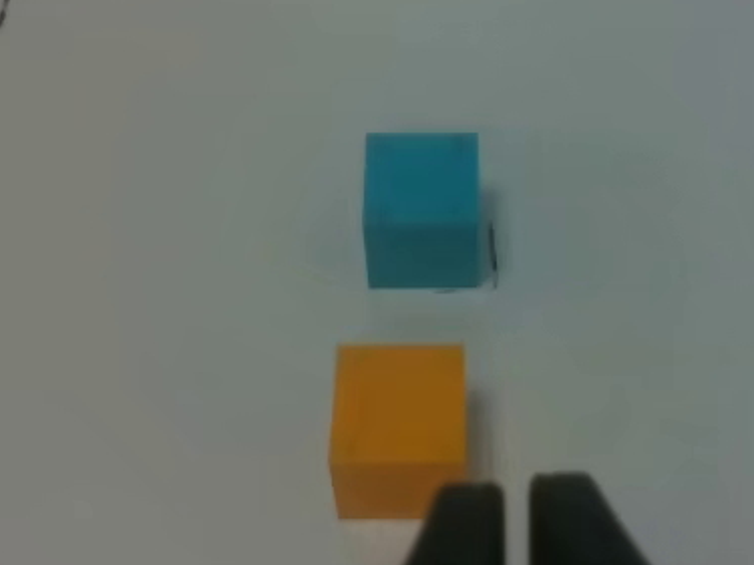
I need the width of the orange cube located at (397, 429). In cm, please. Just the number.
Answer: 4.1
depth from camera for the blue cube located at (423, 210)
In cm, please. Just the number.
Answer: 41.6
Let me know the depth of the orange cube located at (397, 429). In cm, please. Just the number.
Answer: 36.5
